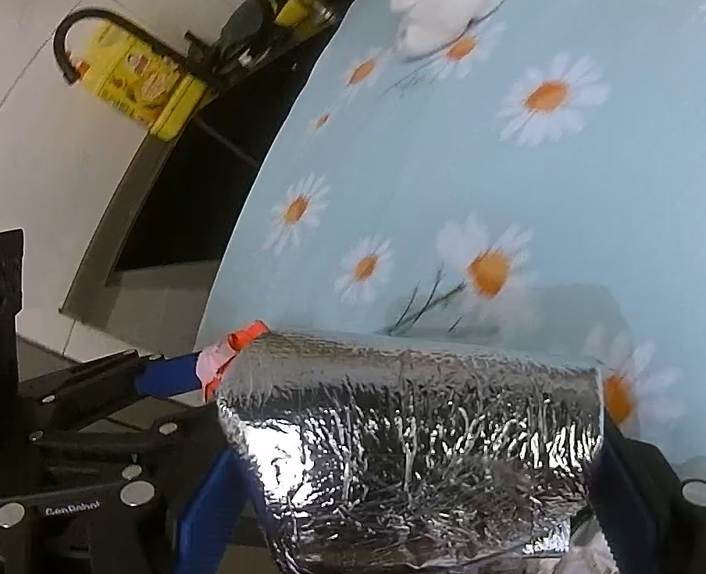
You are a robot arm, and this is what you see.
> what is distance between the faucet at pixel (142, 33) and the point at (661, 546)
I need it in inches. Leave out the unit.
31.3
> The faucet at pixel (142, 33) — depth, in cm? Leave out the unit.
61.2
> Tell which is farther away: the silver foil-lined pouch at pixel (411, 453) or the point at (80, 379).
point at (80, 379)
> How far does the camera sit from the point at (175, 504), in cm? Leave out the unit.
7.6
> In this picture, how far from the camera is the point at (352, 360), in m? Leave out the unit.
0.102
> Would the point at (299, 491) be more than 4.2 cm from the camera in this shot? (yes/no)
Yes
